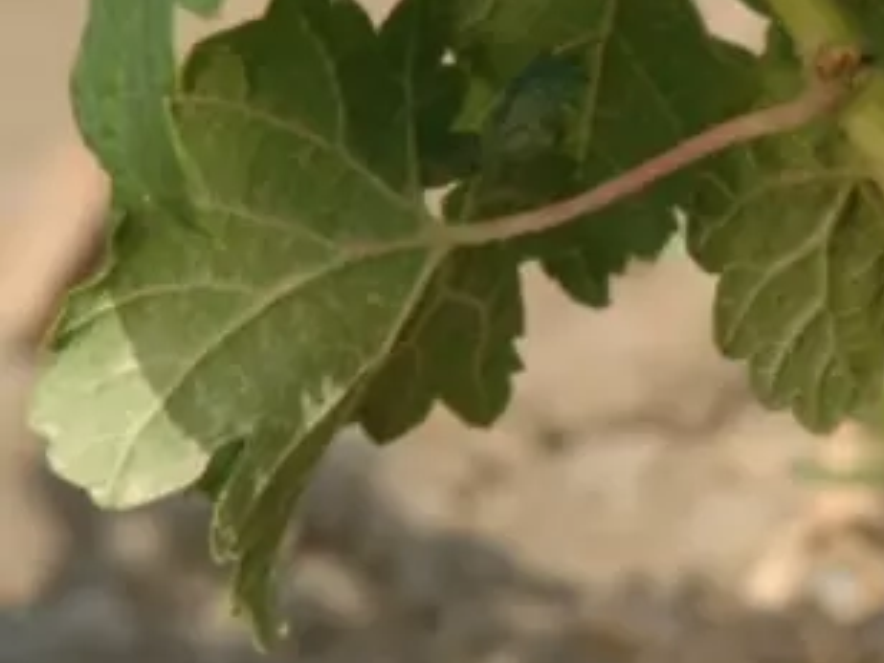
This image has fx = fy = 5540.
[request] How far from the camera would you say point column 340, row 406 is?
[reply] About 68.6 cm
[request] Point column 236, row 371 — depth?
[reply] About 67.9 cm
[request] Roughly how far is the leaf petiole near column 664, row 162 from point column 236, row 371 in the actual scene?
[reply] About 6.5 cm
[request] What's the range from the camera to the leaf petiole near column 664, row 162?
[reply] About 65.3 cm
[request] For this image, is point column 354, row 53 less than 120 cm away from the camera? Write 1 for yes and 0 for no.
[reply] 1
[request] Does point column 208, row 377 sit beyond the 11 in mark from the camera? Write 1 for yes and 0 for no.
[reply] 1
